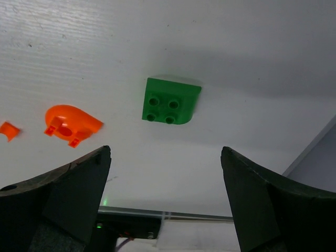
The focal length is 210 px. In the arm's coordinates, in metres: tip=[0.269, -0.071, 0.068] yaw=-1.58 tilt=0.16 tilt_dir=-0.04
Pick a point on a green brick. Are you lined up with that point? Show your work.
Green brick: at (170, 100)
Going straight down, the gripper lands at: (165, 119)
Gap right in the image ≈ 0.005 m
Gap up in the image ≈ 0.020 m
Image right, in the arm's axes = (cos(yaw), sin(yaw)) = (cos(-1.58), sin(-1.58)) = (-0.009, -1.000)
Image up, in the arm's axes = (-sin(yaw), cos(yaw)) = (1.000, -0.009)
Move = gap right × image right + gap up × image up = 0.005 × (-0.009, -1.000) + 0.020 × (1.000, -0.009) = (0.020, -0.005) m
Goal = tip + move = (0.269, -0.071) + (0.020, -0.005) = (0.289, -0.076) m
Distance to move = √(0.020² + (-0.005)²) = 0.021 m
Lined up (within 0.02 m)? 0.021 ≥ 0.02, so no
